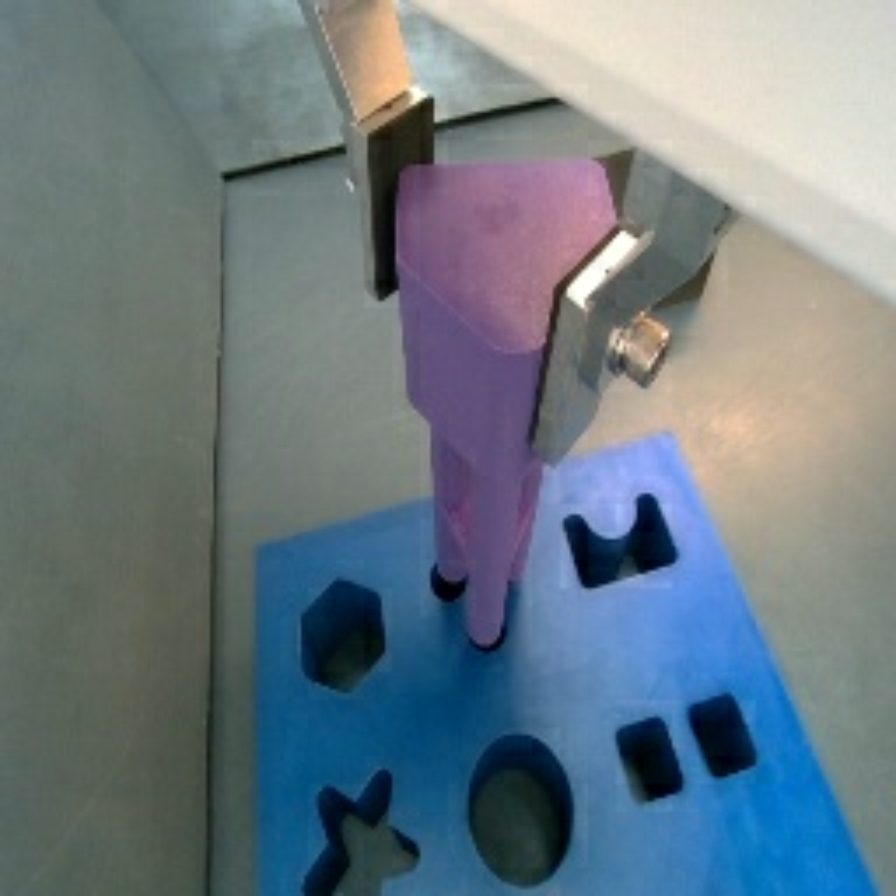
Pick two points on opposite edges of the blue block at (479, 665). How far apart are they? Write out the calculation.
Real span: about 23.6 cm
Opposite edges: (257, 665), (775, 665)
Span in the image = 775 - 257 = 518 px
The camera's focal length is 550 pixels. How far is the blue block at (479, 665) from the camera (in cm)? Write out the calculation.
Depth = focal length * real span / span in the image = 550 * 23.6 / 518 = 25.1 cm
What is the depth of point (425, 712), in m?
0.24
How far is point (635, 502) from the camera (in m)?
0.28
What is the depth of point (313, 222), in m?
0.49
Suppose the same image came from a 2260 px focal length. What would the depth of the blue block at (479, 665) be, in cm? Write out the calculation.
Depth = focal length * real span / span in the image = 2260 * 23.6 / 518 = 103.0 cm
